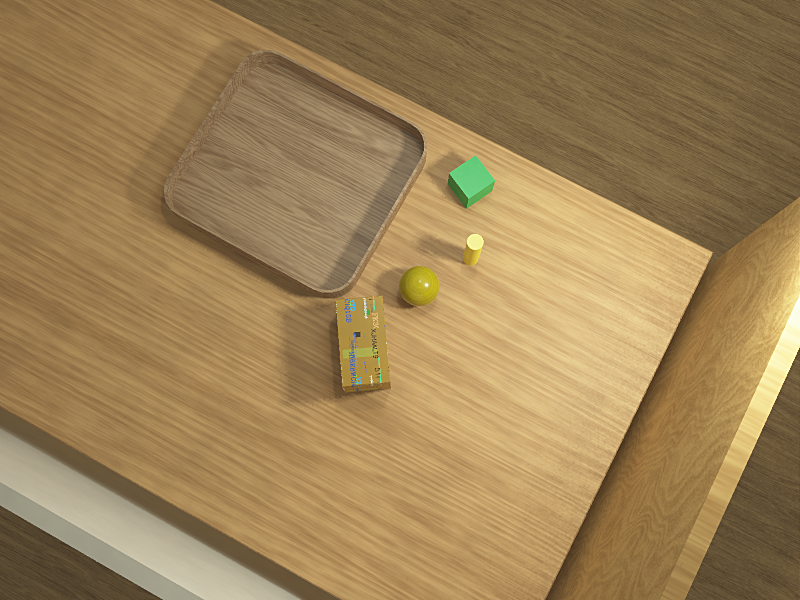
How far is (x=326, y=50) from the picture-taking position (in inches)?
85.03

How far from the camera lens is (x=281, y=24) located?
2.174 m

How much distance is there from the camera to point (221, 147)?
136.8 cm

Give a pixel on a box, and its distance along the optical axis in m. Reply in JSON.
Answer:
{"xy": [362, 344], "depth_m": 1.237}

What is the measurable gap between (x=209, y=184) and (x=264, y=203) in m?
0.086

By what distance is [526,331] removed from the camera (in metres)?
1.314

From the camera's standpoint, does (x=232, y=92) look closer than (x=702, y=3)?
Yes

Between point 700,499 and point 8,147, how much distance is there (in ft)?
3.539

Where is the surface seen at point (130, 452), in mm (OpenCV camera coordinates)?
(-372, 211, 1280)

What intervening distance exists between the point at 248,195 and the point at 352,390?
32.6 centimetres

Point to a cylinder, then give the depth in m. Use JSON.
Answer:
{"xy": [473, 249], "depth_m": 1.248}

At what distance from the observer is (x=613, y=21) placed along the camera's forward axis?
2173 millimetres

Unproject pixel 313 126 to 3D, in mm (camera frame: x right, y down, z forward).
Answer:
(-128, -257, 1375)

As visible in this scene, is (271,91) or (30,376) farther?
(271,91)

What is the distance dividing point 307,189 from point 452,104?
0.867 meters

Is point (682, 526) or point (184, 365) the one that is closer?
point (682, 526)

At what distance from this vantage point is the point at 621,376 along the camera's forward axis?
1300 mm

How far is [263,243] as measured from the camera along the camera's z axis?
1338 millimetres

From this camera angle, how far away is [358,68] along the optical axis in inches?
84.65
